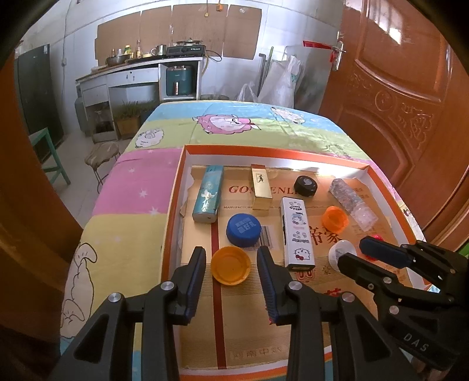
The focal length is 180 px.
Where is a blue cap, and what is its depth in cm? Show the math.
Pixel: (243, 228)
Endpoints: (227, 226), (260, 234)
Apparent span = sqrt((260 - 227)**2 + (234 - 226)**2) = 34 px
Real span ~ 2.9 cm
Depth = focal length * real span / apparent span = 180 * 2.9 / 34 = 15.4 cm
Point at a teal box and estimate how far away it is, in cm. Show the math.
Pixel: (207, 202)
Endpoints: (198, 191), (220, 196)
Apparent span = sqrt((220 - 198)**2 + (196 - 191)**2) = 23 px
Real span ~ 2.3 cm
Depth = focal length * real span / apparent span = 180 * 2.3 / 23 = 18.0 cm
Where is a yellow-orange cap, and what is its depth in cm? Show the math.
Pixel: (230, 265)
Endpoints: (210, 265), (250, 265)
Apparent span = 250 - 210 = 40 px
Real span ~ 3.0 cm
Depth = focal length * real span / apparent span = 180 * 3.0 / 40 = 13.5 cm
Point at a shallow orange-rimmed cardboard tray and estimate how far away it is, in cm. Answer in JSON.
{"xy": [230, 340], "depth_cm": 10.5}
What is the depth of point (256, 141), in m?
0.295
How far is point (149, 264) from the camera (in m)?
0.137
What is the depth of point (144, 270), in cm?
13.2
